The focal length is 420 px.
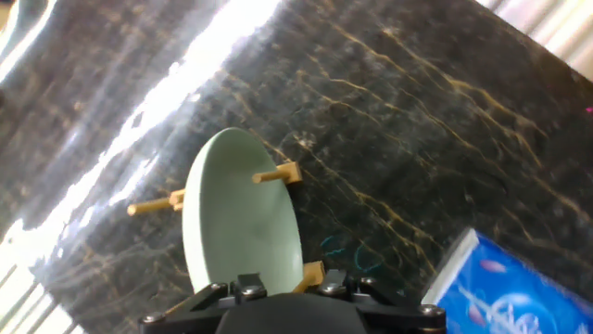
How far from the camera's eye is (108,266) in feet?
1.77

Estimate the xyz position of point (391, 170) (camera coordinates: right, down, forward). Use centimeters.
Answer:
(9.7, 0.7, 43.8)

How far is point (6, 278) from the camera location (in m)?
0.58

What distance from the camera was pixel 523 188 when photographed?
40.9 centimetres

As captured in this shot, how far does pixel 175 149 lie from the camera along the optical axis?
1.649ft

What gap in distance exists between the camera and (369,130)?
0.44 m

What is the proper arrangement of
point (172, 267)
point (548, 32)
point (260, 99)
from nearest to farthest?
1. point (548, 32)
2. point (260, 99)
3. point (172, 267)

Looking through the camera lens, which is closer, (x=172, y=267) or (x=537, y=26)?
(x=537, y=26)

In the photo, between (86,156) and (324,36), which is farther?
(86,156)

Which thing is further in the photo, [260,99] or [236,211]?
[260,99]

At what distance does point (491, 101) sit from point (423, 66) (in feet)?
0.24

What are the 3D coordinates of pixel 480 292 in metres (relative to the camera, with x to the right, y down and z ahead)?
(0.163, 0.116, 0.379)

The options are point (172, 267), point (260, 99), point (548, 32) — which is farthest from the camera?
point (172, 267)

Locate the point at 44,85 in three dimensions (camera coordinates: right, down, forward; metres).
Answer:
(-0.328, -0.100, 0.542)

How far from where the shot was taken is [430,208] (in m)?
0.43

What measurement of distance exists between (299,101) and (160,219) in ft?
0.74

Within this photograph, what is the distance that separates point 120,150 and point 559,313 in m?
0.49

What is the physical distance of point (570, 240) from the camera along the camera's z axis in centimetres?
40.1

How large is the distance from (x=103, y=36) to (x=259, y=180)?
0.30 metres

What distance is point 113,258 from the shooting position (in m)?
0.54

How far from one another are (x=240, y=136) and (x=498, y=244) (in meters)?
0.27

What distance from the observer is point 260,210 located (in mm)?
435

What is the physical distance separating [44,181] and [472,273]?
20.82 inches
